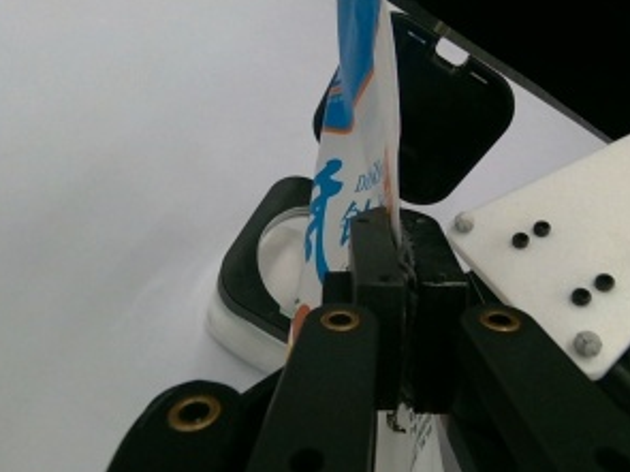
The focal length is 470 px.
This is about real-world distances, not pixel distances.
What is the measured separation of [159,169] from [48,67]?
0.100 metres

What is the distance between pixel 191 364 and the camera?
0.831ft

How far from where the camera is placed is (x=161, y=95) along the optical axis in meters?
0.324

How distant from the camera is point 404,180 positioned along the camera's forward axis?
22.1cm

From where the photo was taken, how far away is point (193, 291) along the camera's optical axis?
271 mm

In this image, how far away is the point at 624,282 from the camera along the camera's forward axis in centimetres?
10.8

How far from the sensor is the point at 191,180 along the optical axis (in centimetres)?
30.2

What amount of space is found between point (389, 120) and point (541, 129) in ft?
1.241

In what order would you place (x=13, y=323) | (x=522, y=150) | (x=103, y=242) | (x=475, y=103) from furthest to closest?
1. (x=522, y=150)
2. (x=103, y=242)
3. (x=13, y=323)
4. (x=475, y=103)

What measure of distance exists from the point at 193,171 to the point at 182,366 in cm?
12.4

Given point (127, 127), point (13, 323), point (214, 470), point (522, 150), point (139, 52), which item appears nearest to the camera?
point (214, 470)

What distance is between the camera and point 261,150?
0.328 metres

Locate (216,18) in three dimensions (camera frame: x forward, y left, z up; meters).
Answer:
(0.371, 0.077, 0.171)

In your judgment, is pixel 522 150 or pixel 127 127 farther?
pixel 522 150

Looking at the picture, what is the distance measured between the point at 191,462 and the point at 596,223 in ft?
0.380

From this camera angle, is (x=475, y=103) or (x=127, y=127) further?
(x=127, y=127)

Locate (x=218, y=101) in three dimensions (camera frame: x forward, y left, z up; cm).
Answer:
(33.5, 6.8, 9.6)

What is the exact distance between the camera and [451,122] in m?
0.193

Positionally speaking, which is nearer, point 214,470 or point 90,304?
point 214,470

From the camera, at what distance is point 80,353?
9.49 inches

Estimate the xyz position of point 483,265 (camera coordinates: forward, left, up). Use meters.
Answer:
(0.124, -0.046, -0.008)

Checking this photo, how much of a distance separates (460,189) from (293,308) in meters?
0.221
